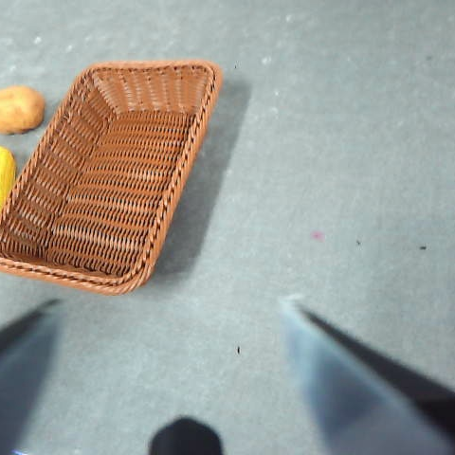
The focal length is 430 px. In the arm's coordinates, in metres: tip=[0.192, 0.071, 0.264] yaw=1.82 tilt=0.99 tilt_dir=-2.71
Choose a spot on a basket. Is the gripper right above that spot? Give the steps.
Basket: at (108, 171)
Where the gripper would land: (262, 436)
Offset right in the image ≈ -0.152 m
Offset up in the image ≈ 0.287 m
Image right, in the arm's axes = (cos(yaw), sin(yaw)) = (cos(1.82), sin(1.82)) = (-0.247, 0.969)
Image up, in the arm's axes = (-sin(yaw), cos(yaw)) = (-0.969, -0.247)
Move = offset right · image right + offset up · image up = -0.152 · (-0.247, 0.969) + 0.287 · (-0.969, -0.247) = (-0.241, -0.218) m
Goal = tip + move = (0.192, 0.071) + (-0.241, -0.218) = (-0.049, -0.147) m
Distance to move = √((-0.241)² + (-0.218)²) = 0.325 m
Lined up (within 0.02 m)? 0.325 ≥ 0.02, so no
